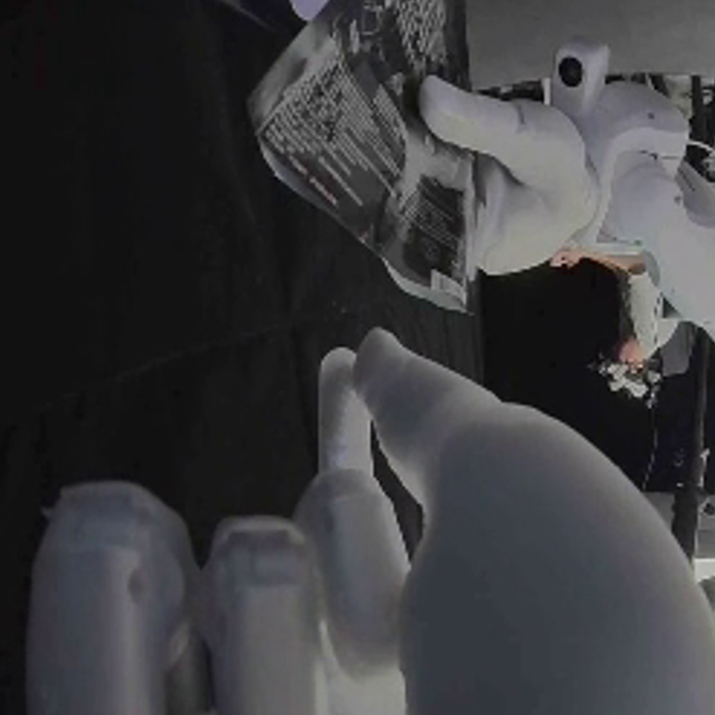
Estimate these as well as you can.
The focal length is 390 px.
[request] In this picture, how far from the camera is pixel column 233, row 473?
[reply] approximately 82.3 centimeters
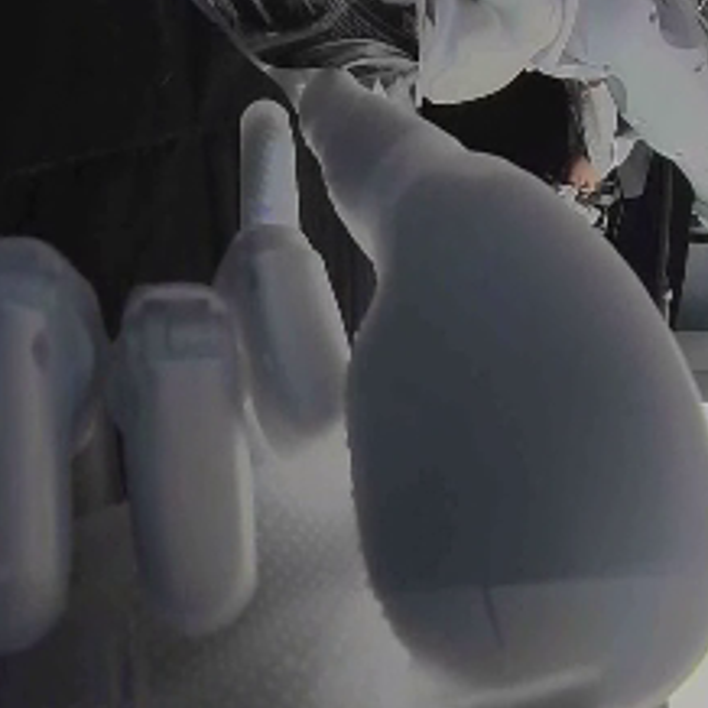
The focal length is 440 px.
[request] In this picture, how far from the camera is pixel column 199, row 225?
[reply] approximately 92.8 centimeters
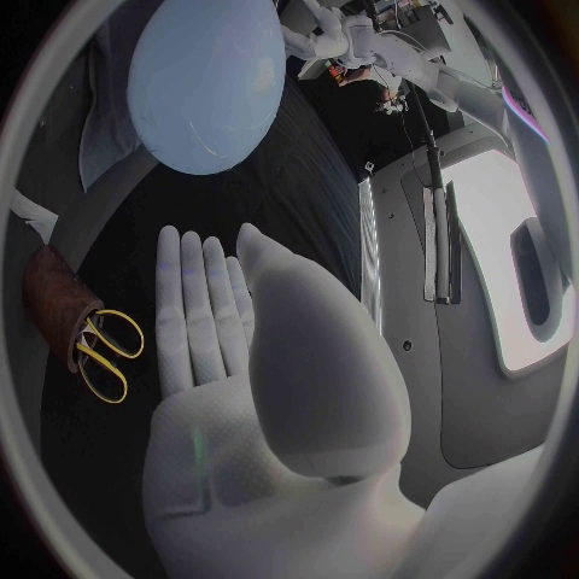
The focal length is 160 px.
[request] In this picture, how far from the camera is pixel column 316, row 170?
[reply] approximately 156.9 centimeters
